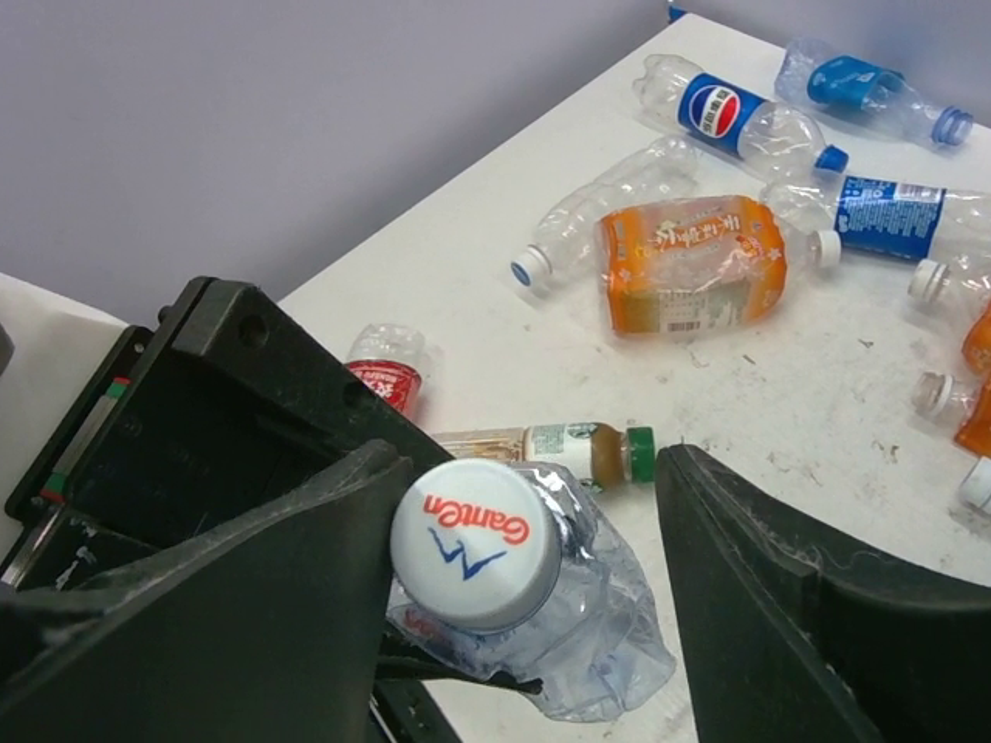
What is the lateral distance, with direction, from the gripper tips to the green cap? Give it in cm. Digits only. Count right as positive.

7.0

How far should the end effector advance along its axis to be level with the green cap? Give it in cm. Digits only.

19.1

